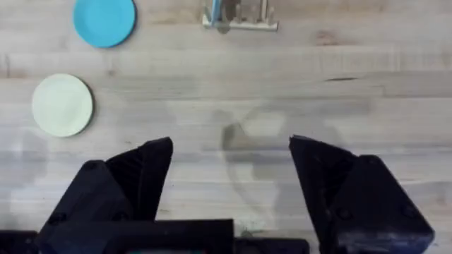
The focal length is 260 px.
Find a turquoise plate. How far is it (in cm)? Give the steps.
Location: (104, 17)
Edges: (74, 23), (134, 23)
Size in the image = 134 - 74 = 60 px
True size ≈ 11.2 cm
Depth = focal length · true size / size in the image = 260 · 11.2 / 60 = 48.5 cm
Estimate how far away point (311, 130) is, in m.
0.442
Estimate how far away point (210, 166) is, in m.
0.457
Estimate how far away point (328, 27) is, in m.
0.437
